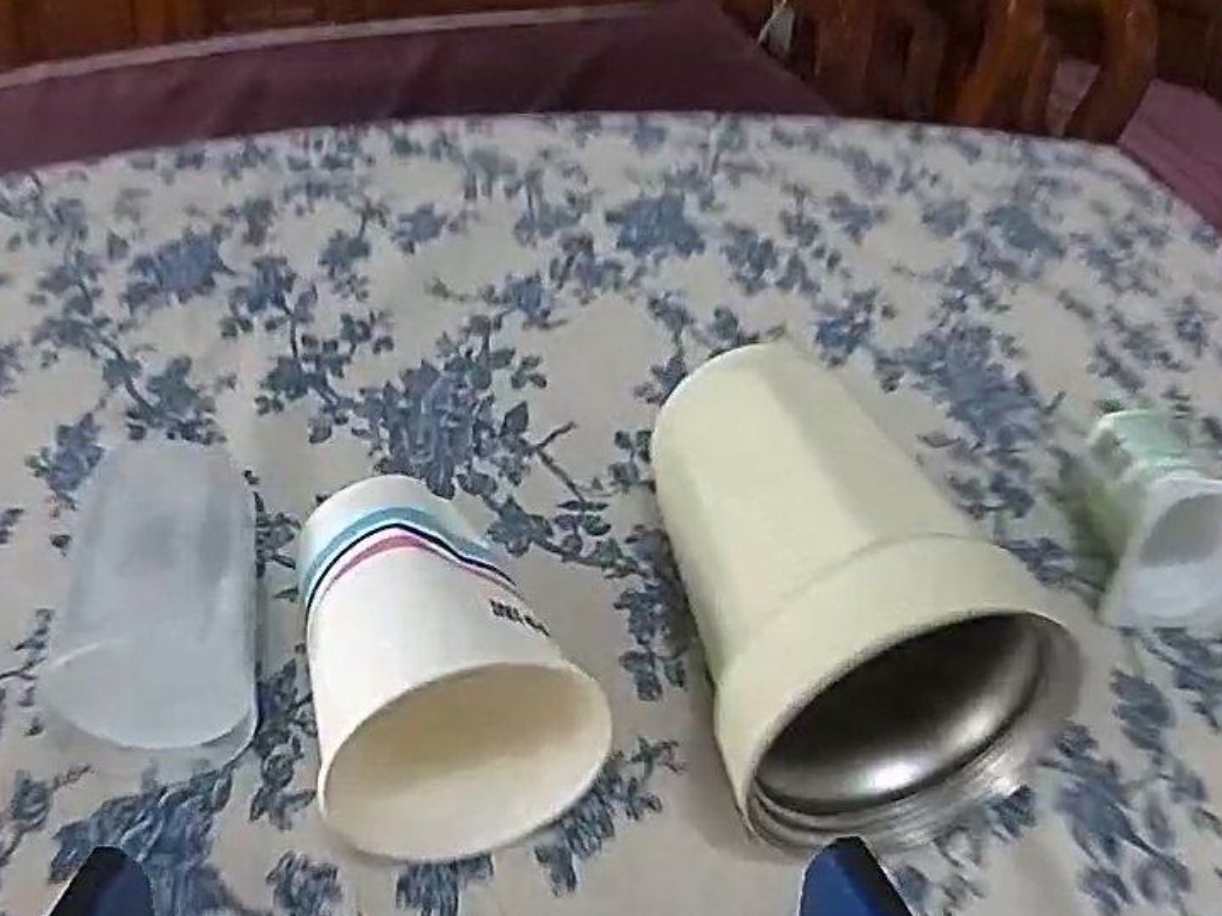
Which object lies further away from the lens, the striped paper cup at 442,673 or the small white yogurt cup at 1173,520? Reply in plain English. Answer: Ranking the striped paper cup at 442,673 and the small white yogurt cup at 1173,520 by depth, the farther comes out as the small white yogurt cup.
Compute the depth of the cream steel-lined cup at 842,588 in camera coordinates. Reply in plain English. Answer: The distance from the camera to the cream steel-lined cup at 842,588 is 0.222 m.
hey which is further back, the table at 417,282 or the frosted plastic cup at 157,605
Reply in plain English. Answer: Between the table at 417,282 and the frosted plastic cup at 157,605, the more distant from the lens is the table.
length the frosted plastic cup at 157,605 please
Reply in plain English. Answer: The maximum extent of the frosted plastic cup at 157,605 is roughly 0.091 m.
